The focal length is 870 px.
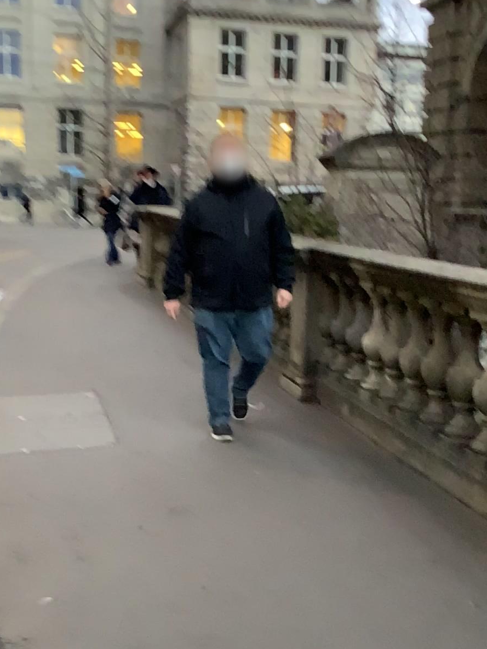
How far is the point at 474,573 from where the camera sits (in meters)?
3.25

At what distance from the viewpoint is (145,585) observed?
124 inches

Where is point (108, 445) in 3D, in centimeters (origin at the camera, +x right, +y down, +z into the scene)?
(-76, 68, 487)

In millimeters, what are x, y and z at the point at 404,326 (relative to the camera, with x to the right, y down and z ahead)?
(871, 11, 4696)

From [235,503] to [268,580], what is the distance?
32.0 inches

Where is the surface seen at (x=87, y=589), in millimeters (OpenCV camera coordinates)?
(-563, 958, 3117)

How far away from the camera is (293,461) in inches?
182

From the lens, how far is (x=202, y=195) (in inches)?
194

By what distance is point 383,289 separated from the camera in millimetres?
4913

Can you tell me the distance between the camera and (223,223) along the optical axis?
16.0ft

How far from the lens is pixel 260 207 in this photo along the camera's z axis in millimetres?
4960

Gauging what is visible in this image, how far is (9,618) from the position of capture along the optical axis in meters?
2.91

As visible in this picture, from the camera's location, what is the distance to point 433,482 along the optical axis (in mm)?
4233
